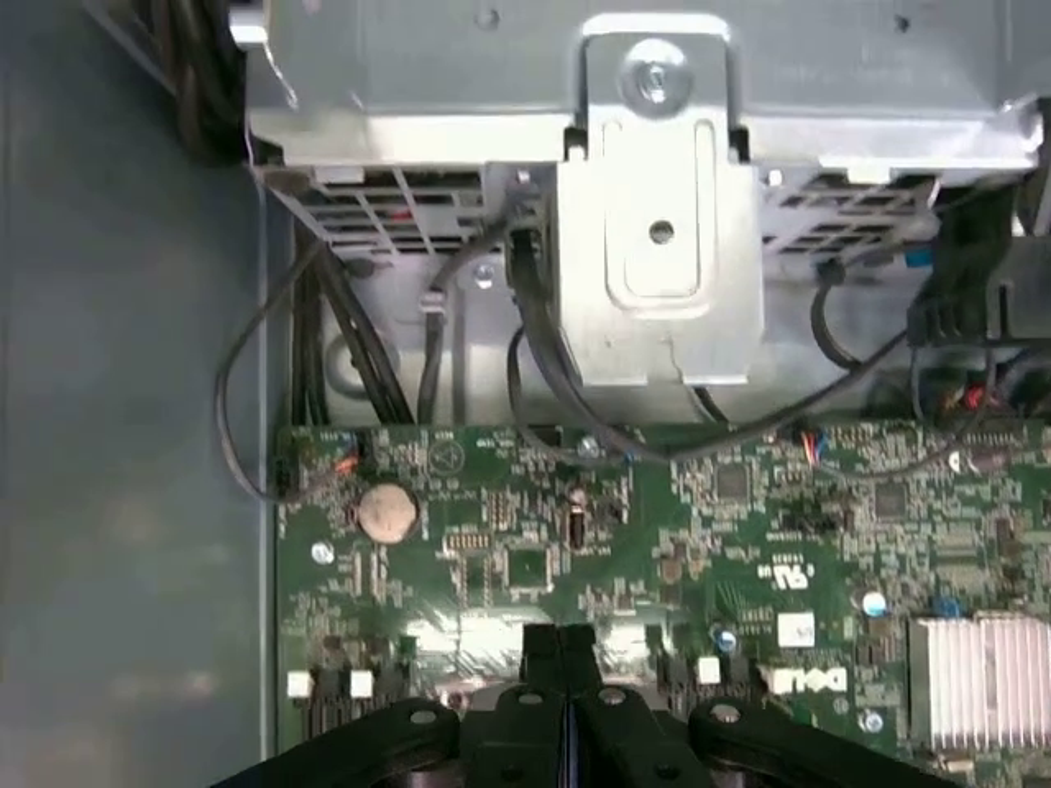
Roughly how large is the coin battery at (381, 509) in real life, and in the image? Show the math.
Real size ≈ 2.1 cm
Edge pixels: (364, 492), (407, 535)
Size in pixels = √((407 − 364)² + (535 − 492)²) = 61 px
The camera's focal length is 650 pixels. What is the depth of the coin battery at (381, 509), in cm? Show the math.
Distance = focal length × real size ÷ size in pixels = 650 × 2.1 ÷ 61 = 22.4 cm
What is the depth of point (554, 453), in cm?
23.2
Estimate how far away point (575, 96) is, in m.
0.155
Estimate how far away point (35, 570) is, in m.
0.108
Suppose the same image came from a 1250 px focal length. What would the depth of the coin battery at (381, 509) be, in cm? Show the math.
Distance = focal length × real size ÷ size in pixels = 1250 × 2.1 ÷ 61 = 43.0 cm
